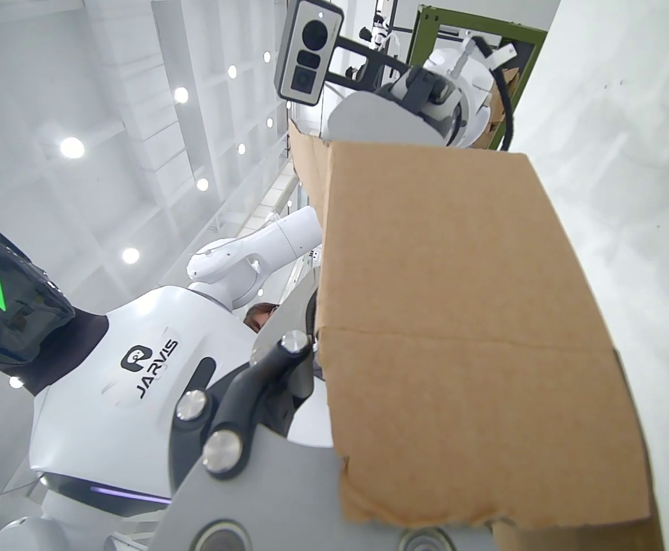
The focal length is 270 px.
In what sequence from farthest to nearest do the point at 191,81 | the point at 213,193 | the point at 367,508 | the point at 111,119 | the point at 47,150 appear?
the point at 213,193, the point at 191,81, the point at 111,119, the point at 47,150, the point at 367,508

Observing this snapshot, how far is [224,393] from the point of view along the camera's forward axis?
72 mm

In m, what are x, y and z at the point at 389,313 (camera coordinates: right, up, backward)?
(0.012, -0.009, -0.063)

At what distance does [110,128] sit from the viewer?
12.231 ft

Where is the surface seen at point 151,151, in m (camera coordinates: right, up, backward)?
(-3.018, 2.028, -4.205)

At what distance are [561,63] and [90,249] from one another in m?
5.380

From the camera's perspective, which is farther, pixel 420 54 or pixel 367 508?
pixel 420 54

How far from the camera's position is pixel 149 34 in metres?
3.597

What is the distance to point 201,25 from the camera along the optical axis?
408.2 centimetres

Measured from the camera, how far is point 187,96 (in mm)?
4422

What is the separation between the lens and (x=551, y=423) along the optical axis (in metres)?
0.055

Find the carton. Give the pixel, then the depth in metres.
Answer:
(465, 318), 0.063 metres

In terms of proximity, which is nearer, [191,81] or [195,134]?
[191,81]

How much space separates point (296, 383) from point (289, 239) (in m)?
0.459

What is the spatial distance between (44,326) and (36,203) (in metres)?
4.546

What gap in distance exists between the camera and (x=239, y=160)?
236.52 inches

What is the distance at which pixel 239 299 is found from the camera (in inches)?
21.50

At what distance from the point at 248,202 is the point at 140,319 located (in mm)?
6582
